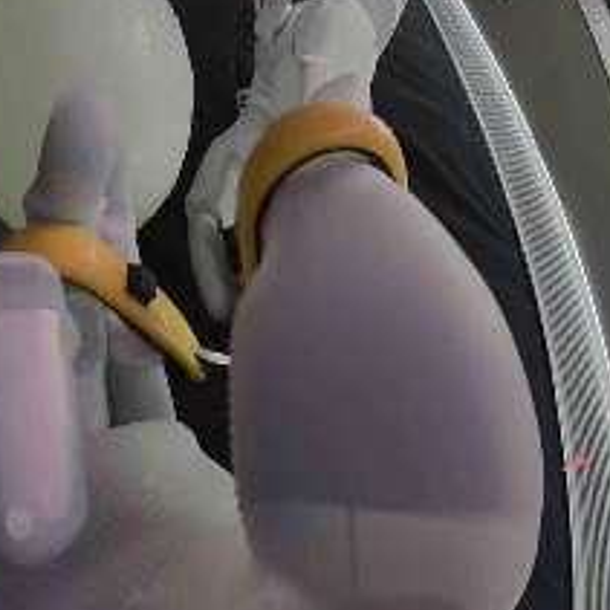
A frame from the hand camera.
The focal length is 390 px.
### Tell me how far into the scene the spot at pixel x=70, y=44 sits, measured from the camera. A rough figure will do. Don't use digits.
Fourteen centimetres.

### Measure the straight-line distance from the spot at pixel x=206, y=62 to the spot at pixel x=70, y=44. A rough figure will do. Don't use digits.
One hundred five centimetres.

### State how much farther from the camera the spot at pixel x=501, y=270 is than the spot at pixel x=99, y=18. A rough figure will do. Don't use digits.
One hundred thirty-four centimetres.

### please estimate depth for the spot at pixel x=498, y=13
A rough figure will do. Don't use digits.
One hundred seventy-three centimetres.

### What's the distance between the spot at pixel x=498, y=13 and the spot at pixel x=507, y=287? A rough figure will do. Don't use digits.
One hundred fifteen centimetres.

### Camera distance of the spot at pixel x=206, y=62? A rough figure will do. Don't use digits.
One hundred five centimetres.

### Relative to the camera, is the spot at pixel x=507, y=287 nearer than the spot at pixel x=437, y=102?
Yes.

